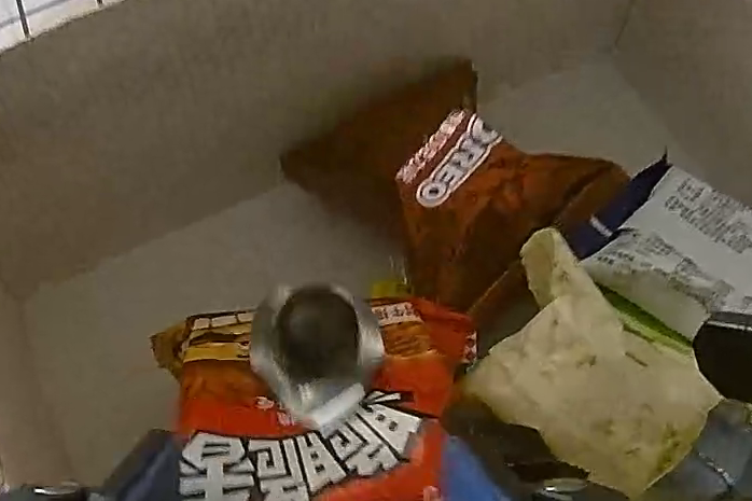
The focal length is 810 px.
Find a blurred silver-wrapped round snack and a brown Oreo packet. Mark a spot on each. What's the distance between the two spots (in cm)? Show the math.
Blurred silver-wrapped round snack: pixel (316, 347), depth ≈ 20.0 cm
Brown Oreo packet: pixel (472, 196), depth ≈ 23.8 cm
Gap across the image ≈ 6.2 cm
Depth gap = 23.8 - 20.0 = 3.8 cm
Distance = √(gap across the image² + depth gap²) = √(6.2² + 3.8²) = 7.3 cm
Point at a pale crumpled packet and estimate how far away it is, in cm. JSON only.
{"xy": [590, 379], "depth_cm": 20.7}
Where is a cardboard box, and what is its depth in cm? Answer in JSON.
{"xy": [278, 56], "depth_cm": 25.1}
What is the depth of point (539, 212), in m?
0.242
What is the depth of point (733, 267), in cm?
22.4
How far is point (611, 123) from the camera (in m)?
0.313
